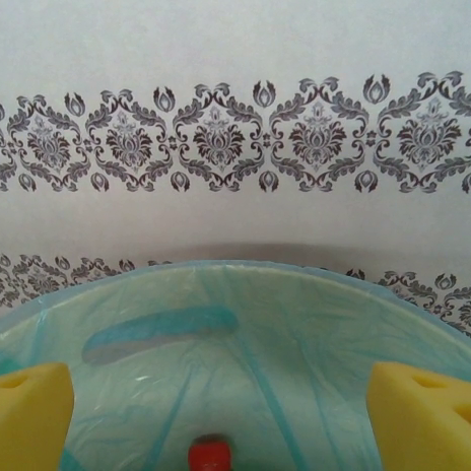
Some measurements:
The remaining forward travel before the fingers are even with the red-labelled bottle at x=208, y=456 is 110 mm.
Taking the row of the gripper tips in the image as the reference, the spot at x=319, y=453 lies below it.
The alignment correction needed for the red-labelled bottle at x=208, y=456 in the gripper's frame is 7 mm left and 185 mm down.
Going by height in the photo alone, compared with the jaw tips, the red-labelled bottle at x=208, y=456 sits lower.
